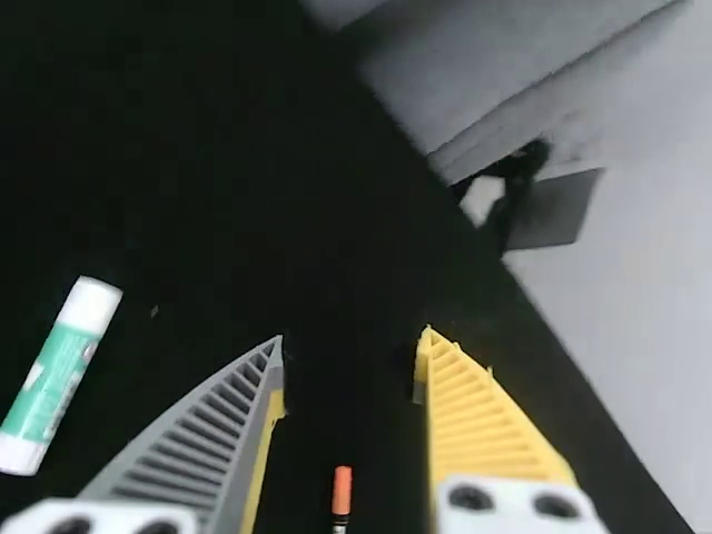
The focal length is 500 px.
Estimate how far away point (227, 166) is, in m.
0.276
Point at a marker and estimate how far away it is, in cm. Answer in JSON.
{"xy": [342, 475], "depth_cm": 29.8}
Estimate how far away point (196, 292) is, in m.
0.260
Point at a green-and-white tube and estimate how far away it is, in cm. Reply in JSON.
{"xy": [28, 428], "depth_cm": 19.8}
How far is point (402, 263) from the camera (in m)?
0.343
